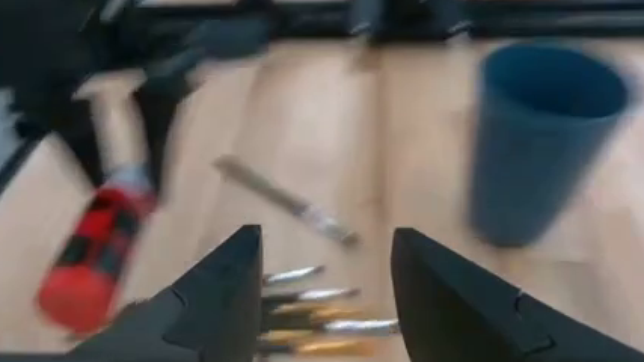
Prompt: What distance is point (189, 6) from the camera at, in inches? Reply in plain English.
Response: From where the picture was taken, point (189, 6) is about 24 in away.

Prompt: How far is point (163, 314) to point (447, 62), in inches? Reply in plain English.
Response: Point (163, 314) and point (447, 62) are 20 in apart.

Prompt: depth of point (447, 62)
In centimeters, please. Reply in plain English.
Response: Point (447, 62) has a depth from the camera of 53 cm.

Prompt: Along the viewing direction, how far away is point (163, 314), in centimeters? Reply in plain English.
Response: Relative to the camera, point (163, 314) sits at a depth of 6 cm.

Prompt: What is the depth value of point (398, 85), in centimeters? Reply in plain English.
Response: The camera sees point (398, 85) at a depth of 51 cm.

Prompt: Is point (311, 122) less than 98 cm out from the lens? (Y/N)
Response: Y

